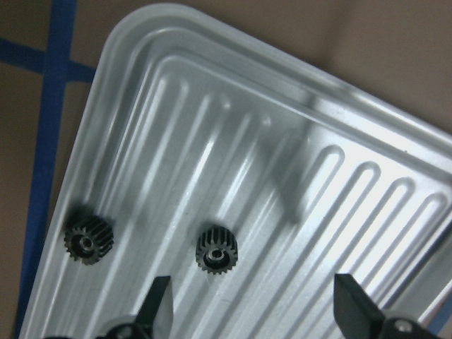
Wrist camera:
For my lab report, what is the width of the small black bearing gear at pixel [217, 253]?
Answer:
roughly 2.0 cm
